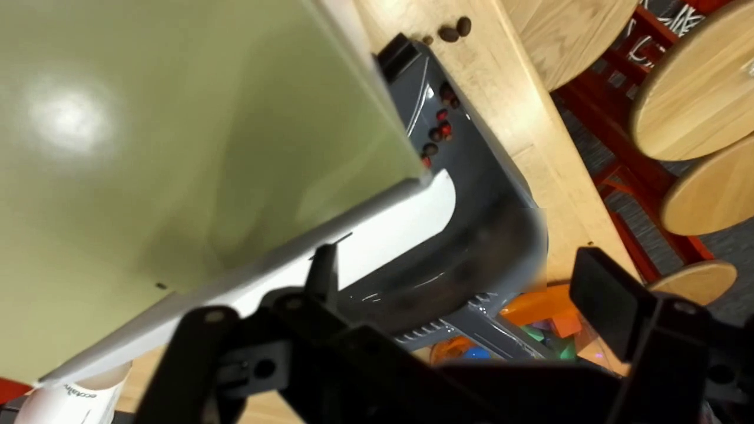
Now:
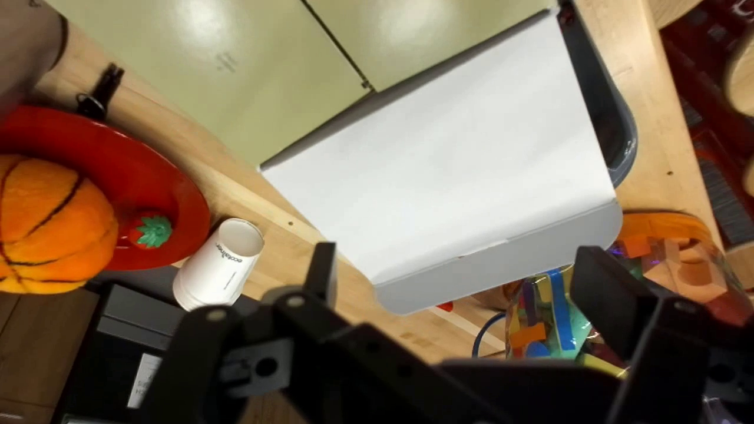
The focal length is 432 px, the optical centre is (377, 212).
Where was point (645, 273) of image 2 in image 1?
[579, 351]
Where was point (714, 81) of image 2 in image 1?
[622, 129]
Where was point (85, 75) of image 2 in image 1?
out of view
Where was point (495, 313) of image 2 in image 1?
hidden
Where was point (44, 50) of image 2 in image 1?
out of view
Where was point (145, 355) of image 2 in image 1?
out of view
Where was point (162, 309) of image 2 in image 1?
hidden
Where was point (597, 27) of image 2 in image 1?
[488, 106]
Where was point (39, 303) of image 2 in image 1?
out of view
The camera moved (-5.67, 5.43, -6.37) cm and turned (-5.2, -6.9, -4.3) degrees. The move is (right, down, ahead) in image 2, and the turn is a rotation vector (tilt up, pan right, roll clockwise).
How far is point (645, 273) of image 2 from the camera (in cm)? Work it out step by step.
Match in image 1: (579, 351)
Lens distortion: small
Without the rotation = (579, 351) rotated by (5.2, 6.9, 4.3) degrees = (630, 333)
Disparity in y = 333 − 273 = 60 px
Pixels from centre = 333 − 212 = 121 px
Depth = (focal length × move down − pixels from centre × move ahead) / disparity = (432 × 5.43 − 121 × (-6.37)) / 60 = (2345.76 − (-770.77)) / 60 = 3116.53 / 60 = 51.9 cm
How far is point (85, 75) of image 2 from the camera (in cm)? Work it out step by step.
Match in image 1: out of view, so can't triangulate
Depth ≈ 35.5 cm
